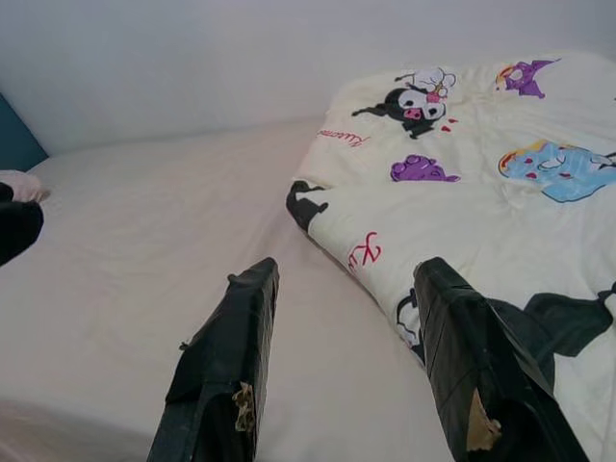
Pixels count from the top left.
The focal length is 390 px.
In camera coordinates, the spot at pixel (583,130) has a depth of 64 cm.
In camera coordinates, the spot at pixel (417,161) has a depth of 70 cm.
In camera coordinates, the spot at pixel (254,286) has a depth of 8 cm.
